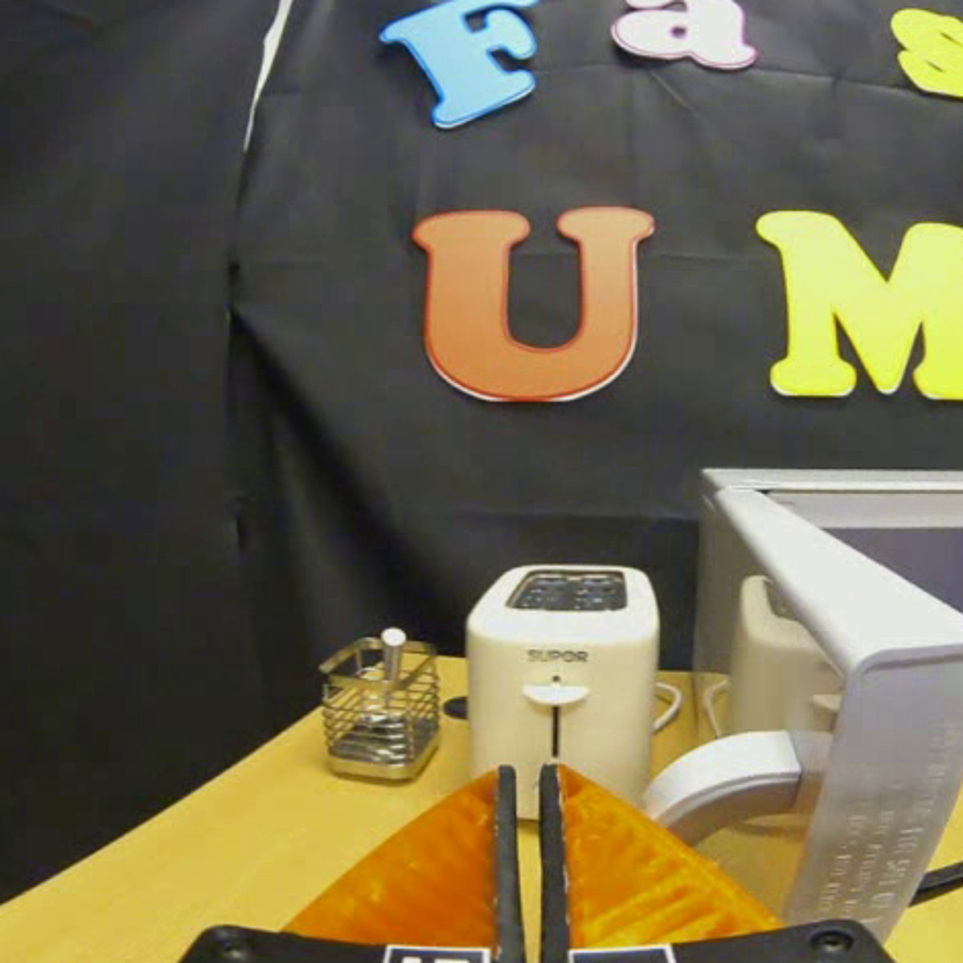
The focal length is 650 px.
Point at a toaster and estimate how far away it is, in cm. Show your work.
Position in the image: (560, 671)
Endpoints: (468, 671), (653, 686)
Size in pixels = √((653 − 468)² + (686 − 671)²) = 186 px
True size ≈ 11.6 cm
Distance = focal length × true size / size in pixels = 650 × 11.6 / 186 = 40.5 cm
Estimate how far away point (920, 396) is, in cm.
77.2
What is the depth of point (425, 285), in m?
0.843
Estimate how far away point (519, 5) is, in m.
0.829
